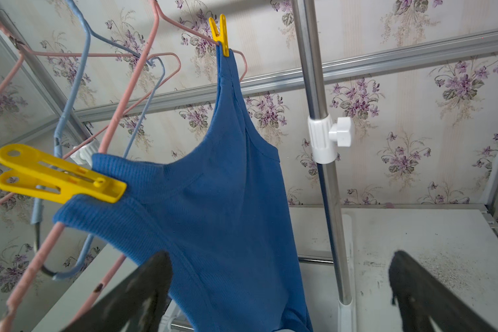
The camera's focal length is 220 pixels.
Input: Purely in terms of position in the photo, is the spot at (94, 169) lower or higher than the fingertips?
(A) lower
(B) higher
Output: (B) higher
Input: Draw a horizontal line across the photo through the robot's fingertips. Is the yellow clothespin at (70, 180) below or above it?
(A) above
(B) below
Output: (A) above
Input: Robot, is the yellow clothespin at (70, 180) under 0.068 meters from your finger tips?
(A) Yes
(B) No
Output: (B) No
